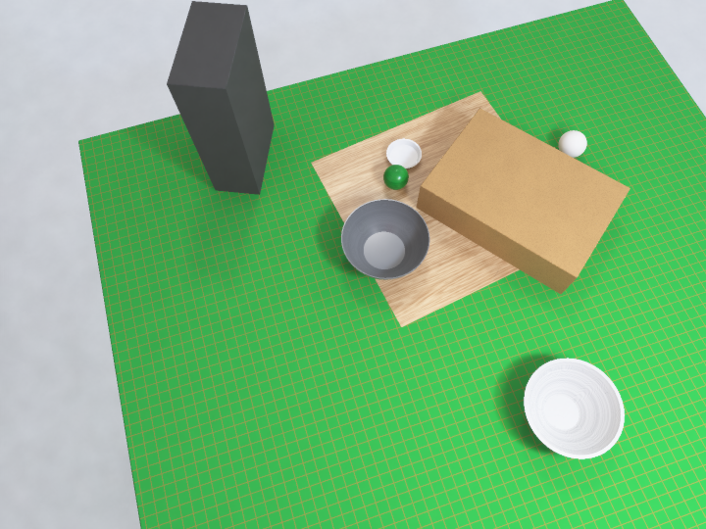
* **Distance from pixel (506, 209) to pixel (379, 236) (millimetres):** 190
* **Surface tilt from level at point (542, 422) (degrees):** 49
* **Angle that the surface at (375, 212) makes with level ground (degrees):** 56
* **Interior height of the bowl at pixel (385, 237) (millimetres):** 44
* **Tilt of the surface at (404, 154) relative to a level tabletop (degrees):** 0
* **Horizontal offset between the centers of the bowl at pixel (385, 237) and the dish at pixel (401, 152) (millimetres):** 174
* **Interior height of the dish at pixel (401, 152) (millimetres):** 8
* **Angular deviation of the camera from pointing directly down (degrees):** 23
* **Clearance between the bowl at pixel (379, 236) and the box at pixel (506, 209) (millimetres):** 28
